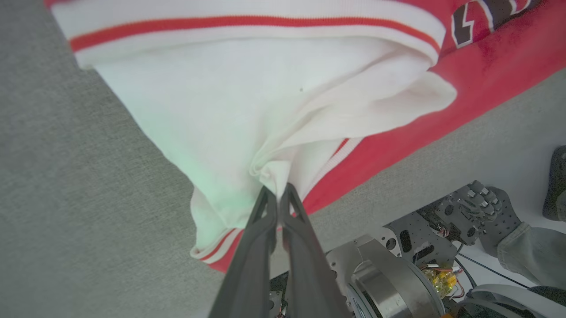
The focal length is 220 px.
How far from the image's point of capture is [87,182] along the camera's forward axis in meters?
0.13

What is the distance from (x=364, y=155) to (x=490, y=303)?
0.26 m

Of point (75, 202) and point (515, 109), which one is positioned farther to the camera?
point (515, 109)

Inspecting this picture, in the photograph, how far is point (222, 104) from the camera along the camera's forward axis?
11.0cm

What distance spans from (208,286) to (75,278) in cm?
9.5

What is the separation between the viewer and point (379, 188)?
0.19 meters

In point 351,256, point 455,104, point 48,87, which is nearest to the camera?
point 48,87

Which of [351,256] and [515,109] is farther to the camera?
[351,256]

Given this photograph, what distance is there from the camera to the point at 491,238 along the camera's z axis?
56.9 cm

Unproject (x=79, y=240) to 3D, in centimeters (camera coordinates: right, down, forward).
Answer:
(-13.8, 6.1, 14.3)

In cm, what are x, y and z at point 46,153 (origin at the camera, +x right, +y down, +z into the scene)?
(-14.3, 0.2, 12.6)

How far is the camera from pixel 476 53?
0.473 ft

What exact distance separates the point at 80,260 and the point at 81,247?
0.01m

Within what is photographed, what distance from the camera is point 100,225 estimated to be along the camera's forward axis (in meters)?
0.14

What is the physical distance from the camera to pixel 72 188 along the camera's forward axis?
0.436 ft

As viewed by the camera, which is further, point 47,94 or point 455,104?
point 455,104

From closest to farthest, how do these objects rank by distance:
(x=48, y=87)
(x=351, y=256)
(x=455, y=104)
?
1. (x=48, y=87)
2. (x=455, y=104)
3. (x=351, y=256)

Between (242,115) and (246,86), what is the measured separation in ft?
0.05

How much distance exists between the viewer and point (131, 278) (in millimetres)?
158

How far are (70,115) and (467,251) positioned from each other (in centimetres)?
91.8

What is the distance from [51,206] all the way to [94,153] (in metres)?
0.05

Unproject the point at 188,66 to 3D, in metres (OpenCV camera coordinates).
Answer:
(-0.044, -0.040, 0.102)

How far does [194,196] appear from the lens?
128 millimetres
